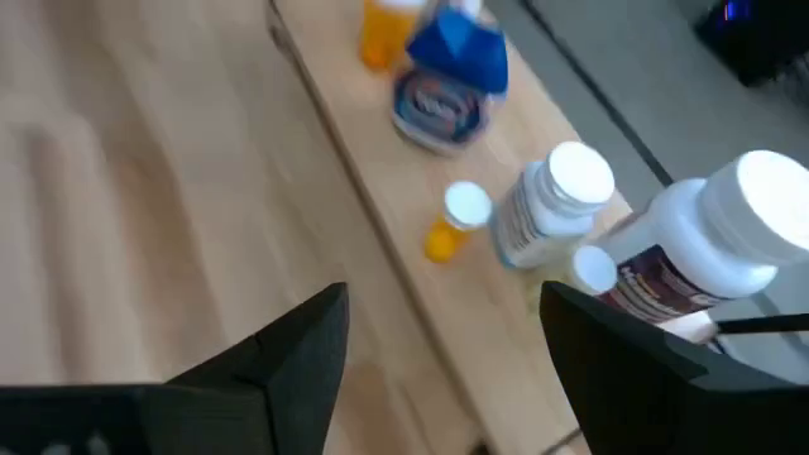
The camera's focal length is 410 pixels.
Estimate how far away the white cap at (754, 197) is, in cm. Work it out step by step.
Real size ~ 4.8 cm
Opposite edges: (754, 151), (754, 259)
Size in pixels = 259 - 151 = 108 px
Depth = focal length * real size / size in pixels = 410 * 4.8 / 108 = 18.2 cm
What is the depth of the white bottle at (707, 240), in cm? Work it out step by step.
Real size ~ 6.2 cm
Opposite edges: (682, 181), (733, 299)
Size in pixels = sqrt((733 - 682)**2 + (299 - 181)**2) = 129 px
Depth = focal length * real size / size in pixels = 410 * 6.2 / 129 = 19.7 cm
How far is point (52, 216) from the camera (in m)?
0.26
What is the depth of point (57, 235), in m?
0.26
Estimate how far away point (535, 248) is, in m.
0.25
